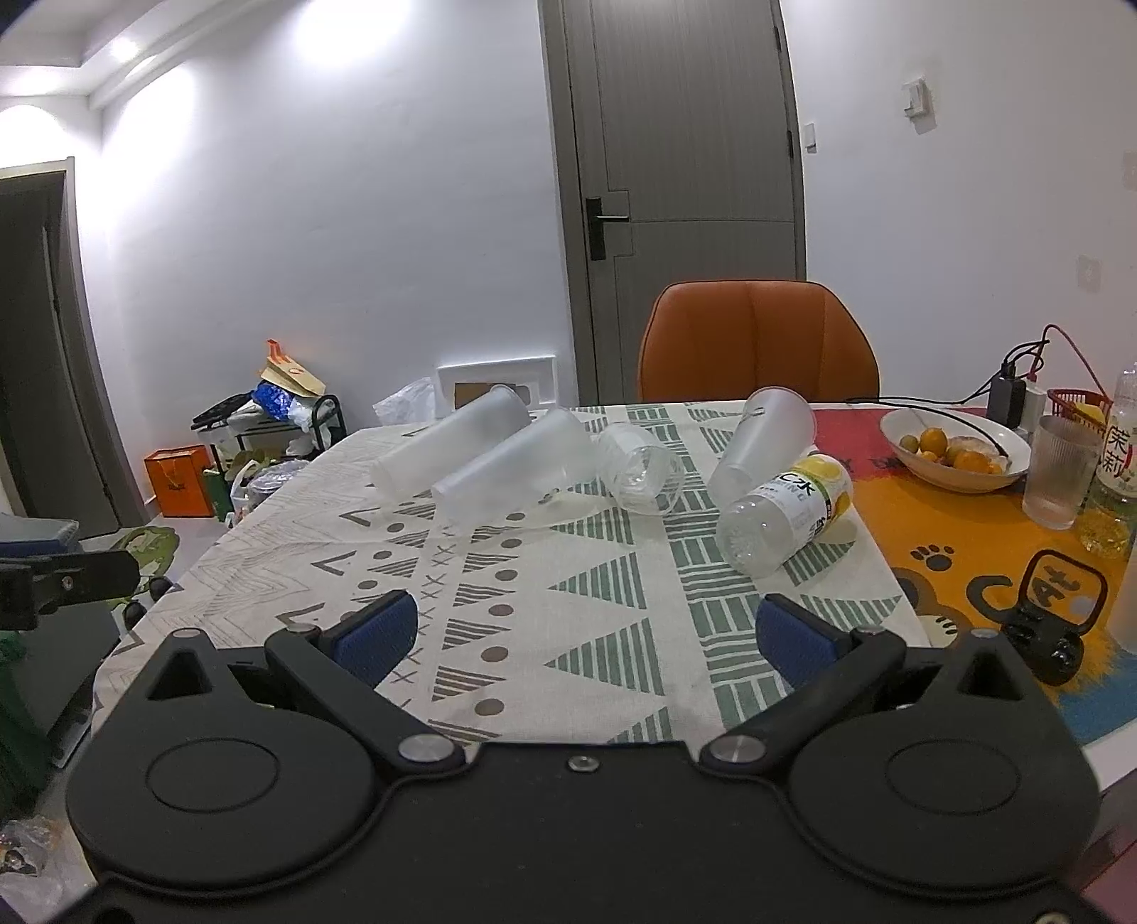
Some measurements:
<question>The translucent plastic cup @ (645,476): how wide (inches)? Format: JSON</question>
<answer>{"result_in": 2.7}</answer>
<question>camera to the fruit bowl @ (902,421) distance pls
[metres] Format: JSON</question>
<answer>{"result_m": 0.573}</answer>
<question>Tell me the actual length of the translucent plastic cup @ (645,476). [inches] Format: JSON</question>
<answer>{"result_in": 3.9}</answer>
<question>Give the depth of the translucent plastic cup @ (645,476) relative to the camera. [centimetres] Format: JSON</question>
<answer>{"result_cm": 49.0}</answer>
